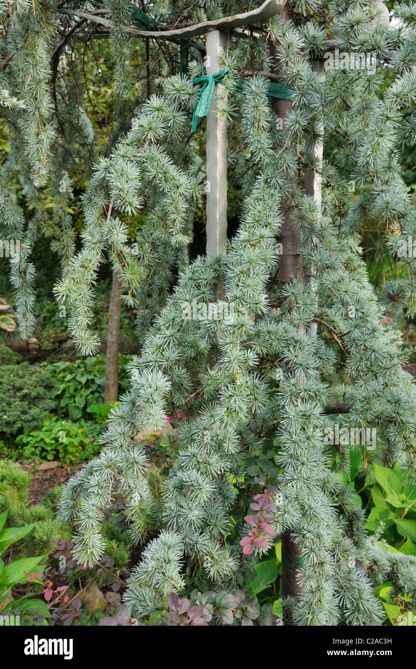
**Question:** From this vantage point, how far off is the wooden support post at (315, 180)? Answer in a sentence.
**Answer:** I'd estimate 1.39 m.

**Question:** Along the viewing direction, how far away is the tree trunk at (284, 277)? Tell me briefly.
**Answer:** Somewhere near 1.36 m.

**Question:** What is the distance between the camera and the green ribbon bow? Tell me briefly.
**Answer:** Maybe 1.22 m.

